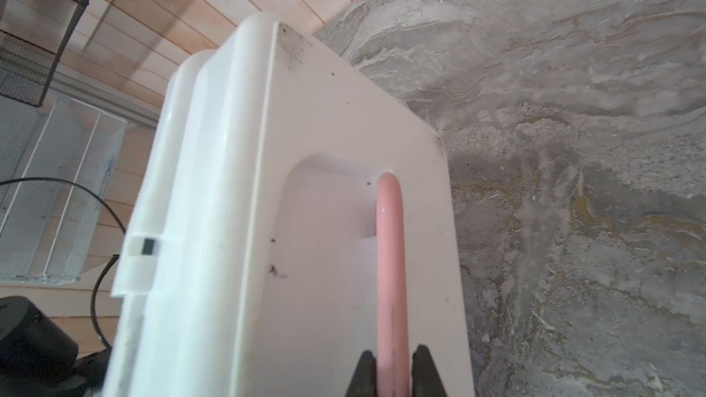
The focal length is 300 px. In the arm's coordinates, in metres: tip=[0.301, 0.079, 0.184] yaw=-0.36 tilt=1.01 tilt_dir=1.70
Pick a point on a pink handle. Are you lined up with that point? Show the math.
Pink handle: at (394, 396)
Spot straight below the gripper: (522, 338)
Error right in the picture ≈ 0.015 m (measured parallel to the ground, though from here the point appears left of the landing spot)
Error up in the picture ≈ -0.004 m
Picture right, in the arm's axes = (cos(yaw), sin(yaw)) = (cos(-0.36), sin(-0.36)) = (0.936, -0.352)
Picture up, in the arm's axes = (-sin(yaw), cos(yaw)) = (0.352, 0.936)
Move = error right × picture right + error up × picture up = 0.015 × (0.936, -0.352) + (-0.004) × (0.352, 0.936) = (0.013, -0.009) m
Goal = tip + move = (0.301, 0.079) + (0.013, -0.009) = (0.314, 0.070) m
Length of the move = √(0.013² + (-0.009)²) = 0.016 m
Lined up (within 0.02 m)? 0.016 < 0.02, so yes
